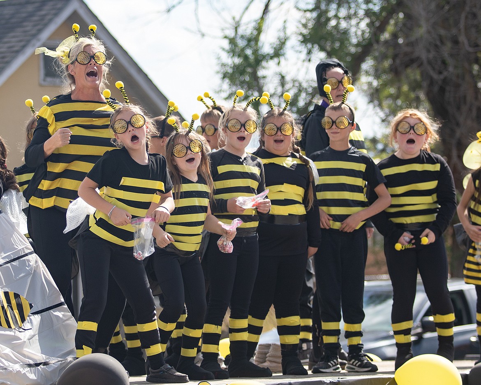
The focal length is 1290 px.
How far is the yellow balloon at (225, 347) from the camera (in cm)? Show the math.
Endpoints: (223, 338), (224, 358)
Actual size ~ 20.6 cm
Size in pixels = sqrt((224 - 223)**2 + (358 - 338)**2) = 20 px
Distance from the camera = focal length * actual size / size in pixels = 1290 * 20.6 / 20 = 1328.7 cm
